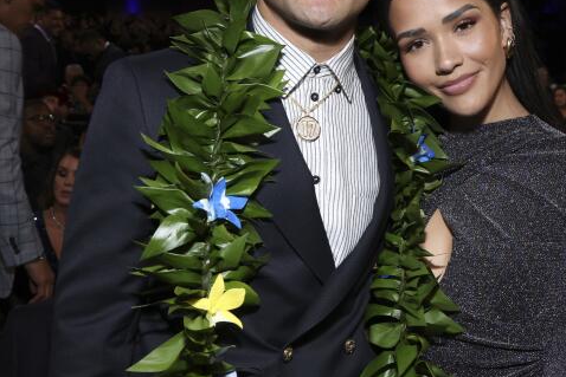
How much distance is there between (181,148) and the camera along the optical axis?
1.44 metres

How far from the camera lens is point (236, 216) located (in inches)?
56.2

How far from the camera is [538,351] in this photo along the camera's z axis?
1.60m

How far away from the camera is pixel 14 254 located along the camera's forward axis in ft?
10.6

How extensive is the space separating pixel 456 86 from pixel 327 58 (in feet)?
0.81

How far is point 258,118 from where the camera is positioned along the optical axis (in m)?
1.48

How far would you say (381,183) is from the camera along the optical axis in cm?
158

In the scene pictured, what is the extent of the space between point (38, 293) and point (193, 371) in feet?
6.62

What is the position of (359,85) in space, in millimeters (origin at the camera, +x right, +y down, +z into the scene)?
(127, -171, 1682)

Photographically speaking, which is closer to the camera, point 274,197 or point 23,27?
point 274,197

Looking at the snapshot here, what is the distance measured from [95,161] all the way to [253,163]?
223mm

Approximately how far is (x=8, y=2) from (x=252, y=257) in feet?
8.17

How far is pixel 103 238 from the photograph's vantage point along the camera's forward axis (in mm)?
1447

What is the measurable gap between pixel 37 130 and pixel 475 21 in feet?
9.88

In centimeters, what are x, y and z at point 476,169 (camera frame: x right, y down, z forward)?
(32, -3, 169)

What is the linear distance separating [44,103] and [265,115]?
3.17 m

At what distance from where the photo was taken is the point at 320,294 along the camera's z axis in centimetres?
146

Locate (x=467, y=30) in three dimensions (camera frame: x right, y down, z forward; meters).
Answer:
(0.31, -0.27, 1.71)

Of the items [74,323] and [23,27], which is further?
[23,27]

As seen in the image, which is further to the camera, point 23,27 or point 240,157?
point 23,27

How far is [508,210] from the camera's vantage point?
160cm
